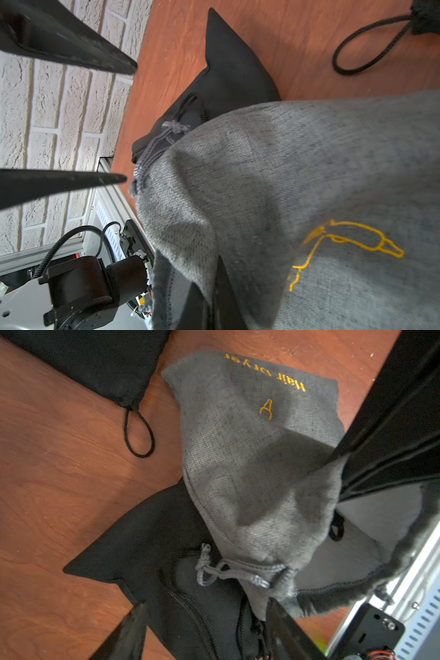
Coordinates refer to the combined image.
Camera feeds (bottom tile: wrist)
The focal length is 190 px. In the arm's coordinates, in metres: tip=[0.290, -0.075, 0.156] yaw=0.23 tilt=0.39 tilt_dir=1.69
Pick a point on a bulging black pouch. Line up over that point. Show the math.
Bulging black pouch: at (149, 544)
Spot straight below the gripper: (203, 532)
Offset right in the picture ≈ -0.065 m
Offset up in the picture ≈ -0.007 m
Picture right, in the arm's axes = (cos(yaw), sin(yaw)) = (cos(0.23), sin(0.23)) = (0.974, 0.228)
Picture up, in the arm's axes = (-sin(yaw), cos(yaw)) = (-0.228, 0.974)
Move = offset right * picture right + offset up * picture up = -0.065 * (0.974, 0.228) + (-0.007) * (-0.228, 0.974) = (-0.062, -0.022) m
New position = tip + move = (0.290, -0.075) + (-0.062, -0.022) = (0.228, -0.097) m
Length of the move = sqrt((-0.062)^2 + (-0.022)^2) = 0.066 m
Already lined up (within 0.02 m)? 0.066 >= 0.02, so no
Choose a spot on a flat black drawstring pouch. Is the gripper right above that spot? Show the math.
Flat black drawstring pouch: at (97, 358)
Spot straight below the gripper: (203, 532)
Offset right in the picture ≈ -0.115 m
Offset up in the picture ≈ 0.188 m
Picture right, in the arm's axes = (cos(yaw), sin(yaw)) = (cos(0.23), sin(0.23)) = (0.974, 0.228)
Picture up, in the arm's axes = (-sin(yaw), cos(yaw)) = (-0.228, 0.974)
Move = offset right * picture right + offset up * picture up = -0.115 * (0.974, 0.228) + 0.188 * (-0.228, 0.974) = (-0.155, 0.157) m
New position = tip + move = (0.290, -0.075) + (-0.155, 0.157) = (0.135, 0.082) m
Length of the move = sqrt((-0.155)^2 + 0.157^2) = 0.221 m
Lined up (within 0.02 m)? 0.221 >= 0.02, so no
